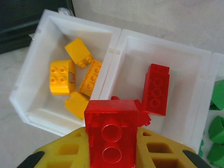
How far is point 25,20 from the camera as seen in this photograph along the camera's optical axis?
0.22 metres

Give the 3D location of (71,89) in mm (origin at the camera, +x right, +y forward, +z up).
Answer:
(-68, 242, -9)

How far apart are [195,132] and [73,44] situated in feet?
0.73

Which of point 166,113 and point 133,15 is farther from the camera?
point 133,15

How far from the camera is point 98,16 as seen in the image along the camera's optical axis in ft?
0.93

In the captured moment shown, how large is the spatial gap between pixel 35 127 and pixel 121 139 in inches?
9.50

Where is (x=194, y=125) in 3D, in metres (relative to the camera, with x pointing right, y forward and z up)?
(0.102, 0.166, -0.050)

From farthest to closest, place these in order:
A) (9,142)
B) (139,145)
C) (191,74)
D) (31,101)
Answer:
(9,142) > (31,101) > (191,74) > (139,145)

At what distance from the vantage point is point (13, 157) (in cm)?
25.5

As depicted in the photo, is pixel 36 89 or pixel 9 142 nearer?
pixel 36 89

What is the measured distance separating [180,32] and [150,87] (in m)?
0.14

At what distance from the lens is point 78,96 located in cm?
22.6

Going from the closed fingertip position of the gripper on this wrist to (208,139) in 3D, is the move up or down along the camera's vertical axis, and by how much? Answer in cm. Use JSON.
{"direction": "down", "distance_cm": 5.7}

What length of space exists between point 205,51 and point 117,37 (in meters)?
0.12

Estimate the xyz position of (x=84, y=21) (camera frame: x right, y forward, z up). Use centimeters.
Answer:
(-3.8, 19.9, 9.2)

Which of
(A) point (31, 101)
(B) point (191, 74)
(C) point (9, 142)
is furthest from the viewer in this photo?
(C) point (9, 142)

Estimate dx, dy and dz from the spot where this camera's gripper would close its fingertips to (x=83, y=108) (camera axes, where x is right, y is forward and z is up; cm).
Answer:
(-4.5, 13.0, -0.3)

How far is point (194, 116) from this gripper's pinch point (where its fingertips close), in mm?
126

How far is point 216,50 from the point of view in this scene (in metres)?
0.25

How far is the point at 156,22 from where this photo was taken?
0.886 ft

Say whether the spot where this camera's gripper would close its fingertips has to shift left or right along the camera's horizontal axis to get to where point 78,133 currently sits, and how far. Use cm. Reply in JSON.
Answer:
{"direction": "left", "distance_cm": 2.0}

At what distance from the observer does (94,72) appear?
0.810ft

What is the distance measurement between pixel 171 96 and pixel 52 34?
224 millimetres

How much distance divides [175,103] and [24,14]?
283 millimetres

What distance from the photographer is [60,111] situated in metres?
0.26

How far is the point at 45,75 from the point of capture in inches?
9.70
